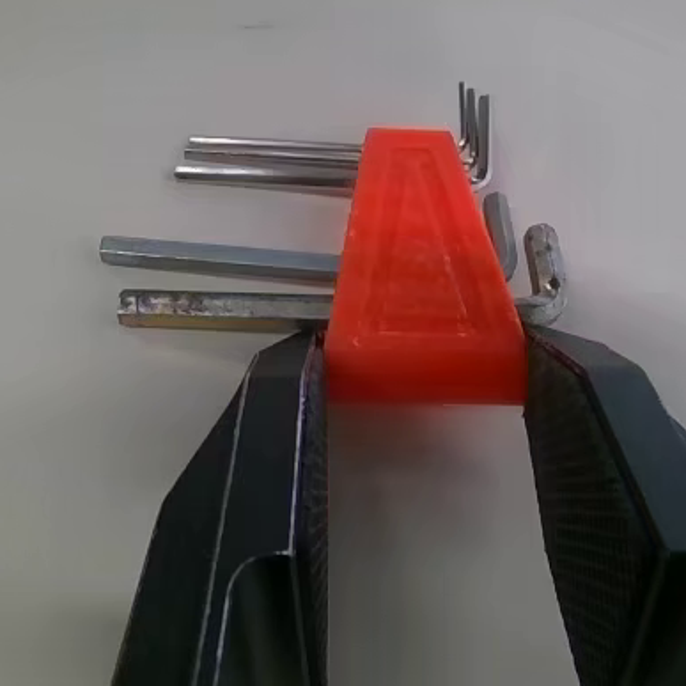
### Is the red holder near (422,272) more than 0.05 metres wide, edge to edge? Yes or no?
no

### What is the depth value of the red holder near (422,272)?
~0.097 metres

